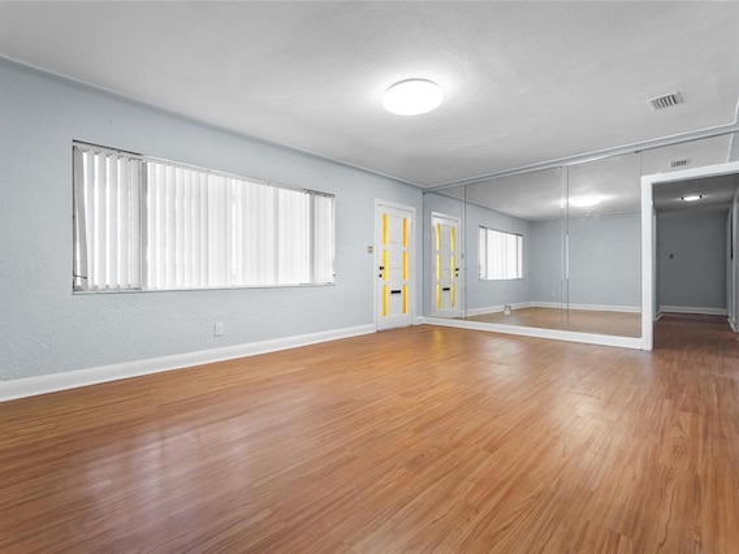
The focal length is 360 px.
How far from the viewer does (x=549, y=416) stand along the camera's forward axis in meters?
2.42

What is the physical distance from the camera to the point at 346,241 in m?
5.53

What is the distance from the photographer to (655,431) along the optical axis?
7.16 ft

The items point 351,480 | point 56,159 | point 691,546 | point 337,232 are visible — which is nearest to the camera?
point 691,546

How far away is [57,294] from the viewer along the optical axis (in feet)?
10.1

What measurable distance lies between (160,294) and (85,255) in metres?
0.69

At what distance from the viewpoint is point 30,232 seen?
2.96 meters

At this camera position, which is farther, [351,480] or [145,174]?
[145,174]

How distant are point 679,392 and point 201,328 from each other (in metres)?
4.44

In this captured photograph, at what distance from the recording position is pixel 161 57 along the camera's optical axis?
2768 millimetres

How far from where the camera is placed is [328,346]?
481 cm

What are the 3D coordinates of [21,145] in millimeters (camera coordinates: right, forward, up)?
(-2751, 2925, 1046)

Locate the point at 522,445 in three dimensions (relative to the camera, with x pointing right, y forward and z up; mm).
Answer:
(854, 2017, -938)

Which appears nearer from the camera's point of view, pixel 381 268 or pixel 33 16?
pixel 33 16

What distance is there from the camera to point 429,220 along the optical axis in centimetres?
705

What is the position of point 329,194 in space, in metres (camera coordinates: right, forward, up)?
(-0.57, 5.26, 1.19)

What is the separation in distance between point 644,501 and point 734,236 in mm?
7216

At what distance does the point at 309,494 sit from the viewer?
62.3 inches

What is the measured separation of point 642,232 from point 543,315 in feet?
10.4

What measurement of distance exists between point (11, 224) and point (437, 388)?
143 inches

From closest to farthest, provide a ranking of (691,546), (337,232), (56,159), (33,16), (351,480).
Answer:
(691,546), (351,480), (33,16), (56,159), (337,232)

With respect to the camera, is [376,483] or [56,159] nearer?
[376,483]

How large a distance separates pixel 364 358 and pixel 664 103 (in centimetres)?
391
